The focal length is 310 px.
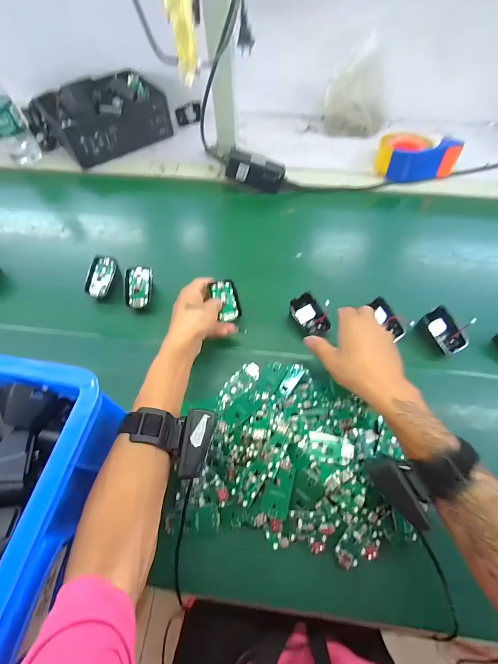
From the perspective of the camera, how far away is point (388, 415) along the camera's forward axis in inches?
12.23

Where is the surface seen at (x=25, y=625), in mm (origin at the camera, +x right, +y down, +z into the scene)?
(-181, 237, 252)

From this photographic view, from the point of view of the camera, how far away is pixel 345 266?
100.9cm

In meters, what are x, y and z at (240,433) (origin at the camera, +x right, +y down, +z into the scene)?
(-0.011, 0.131, 0.404)

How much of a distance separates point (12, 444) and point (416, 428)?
0.39 meters

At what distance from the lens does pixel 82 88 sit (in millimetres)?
695

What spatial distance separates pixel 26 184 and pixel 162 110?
0.39m

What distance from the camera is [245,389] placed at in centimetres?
44.4

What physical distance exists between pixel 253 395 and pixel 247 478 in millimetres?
105

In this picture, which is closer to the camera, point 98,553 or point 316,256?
point 98,553

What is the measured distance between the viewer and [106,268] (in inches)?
20.89

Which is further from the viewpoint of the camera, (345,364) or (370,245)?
(370,245)

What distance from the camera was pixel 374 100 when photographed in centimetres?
69.3

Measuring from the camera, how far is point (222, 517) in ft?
1.22

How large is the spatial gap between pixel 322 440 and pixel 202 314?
21.7 centimetres

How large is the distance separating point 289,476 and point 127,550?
18.5 centimetres

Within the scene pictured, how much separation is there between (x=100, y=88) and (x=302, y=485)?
35.58 inches

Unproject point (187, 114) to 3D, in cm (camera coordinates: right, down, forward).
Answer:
(-15.4, -54.8, 78.6)

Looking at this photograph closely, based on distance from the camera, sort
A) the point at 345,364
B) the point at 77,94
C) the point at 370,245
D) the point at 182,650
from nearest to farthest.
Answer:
the point at 345,364 → the point at 182,650 → the point at 77,94 → the point at 370,245

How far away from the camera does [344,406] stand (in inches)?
16.28

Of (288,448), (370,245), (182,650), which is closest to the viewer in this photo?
(288,448)

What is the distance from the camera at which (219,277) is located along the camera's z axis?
1.31 metres

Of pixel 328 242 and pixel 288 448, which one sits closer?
pixel 288 448
